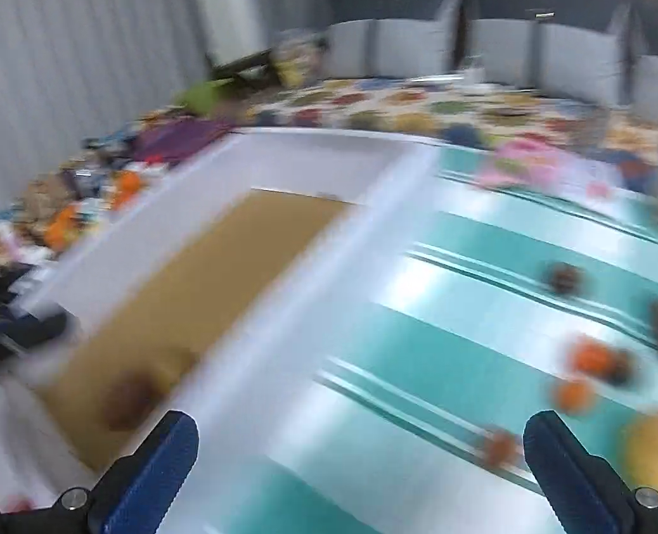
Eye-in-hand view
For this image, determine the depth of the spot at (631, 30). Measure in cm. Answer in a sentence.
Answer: The depth of the spot at (631, 30) is 75.8 centimetres.
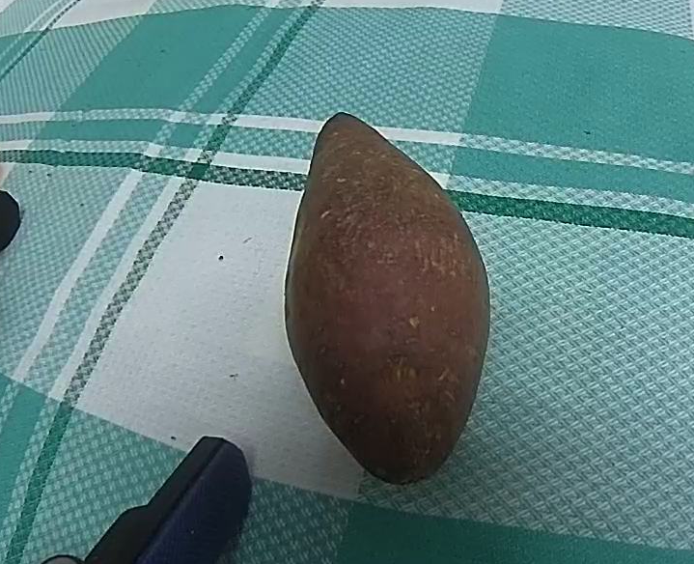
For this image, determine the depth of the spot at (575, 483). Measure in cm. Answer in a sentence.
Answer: The depth of the spot at (575, 483) is 10.1 centimetres.
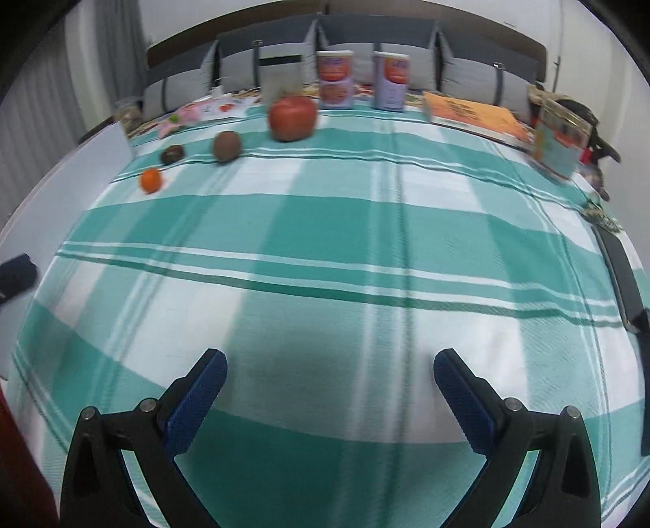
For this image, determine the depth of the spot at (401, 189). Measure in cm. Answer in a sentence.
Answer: The depth of the spot at (401, 189) is 21.1 centimetres.
